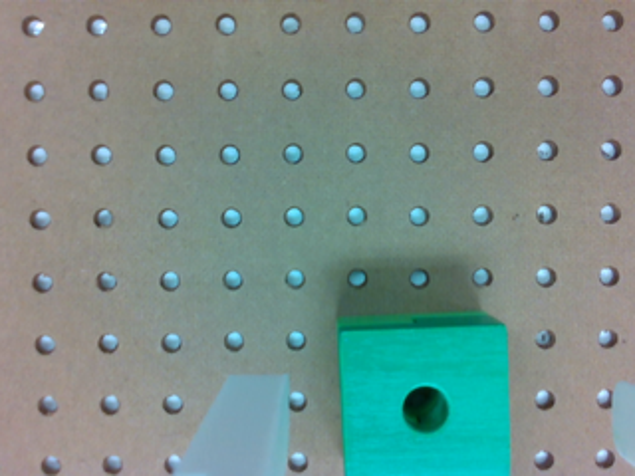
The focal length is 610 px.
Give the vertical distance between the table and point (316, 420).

0.0 centimeters

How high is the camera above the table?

23.8 centimeters

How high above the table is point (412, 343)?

3.0 centimeters

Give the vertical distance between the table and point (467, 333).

3.0 centimeters

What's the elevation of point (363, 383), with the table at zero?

3.0 centimeters

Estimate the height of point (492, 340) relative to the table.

3.0 centimeters

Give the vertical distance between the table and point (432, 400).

1.5 centimeters

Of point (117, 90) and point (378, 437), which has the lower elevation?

Point (117, 90)

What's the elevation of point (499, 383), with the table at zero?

3.0 centimeters

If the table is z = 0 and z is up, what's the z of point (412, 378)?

3.0 centimeters

